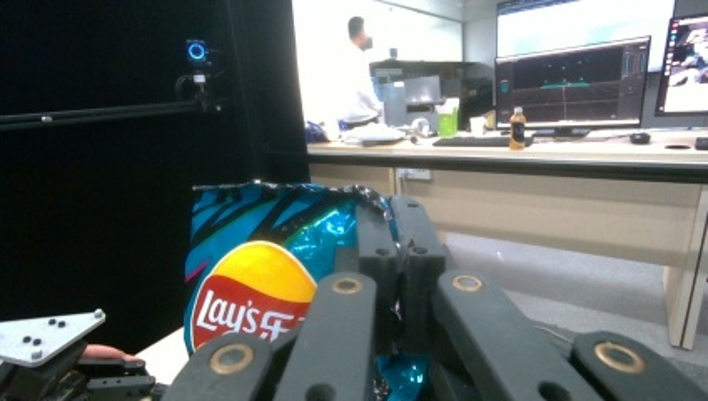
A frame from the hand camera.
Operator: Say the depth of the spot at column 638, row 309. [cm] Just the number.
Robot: 158.5
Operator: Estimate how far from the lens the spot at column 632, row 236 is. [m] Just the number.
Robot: 1.331
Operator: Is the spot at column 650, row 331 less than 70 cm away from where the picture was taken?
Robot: No
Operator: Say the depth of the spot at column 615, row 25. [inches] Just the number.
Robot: 127.3
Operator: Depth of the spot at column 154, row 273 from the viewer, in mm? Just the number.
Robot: 1408
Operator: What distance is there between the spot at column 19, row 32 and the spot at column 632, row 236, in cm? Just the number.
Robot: 210.2
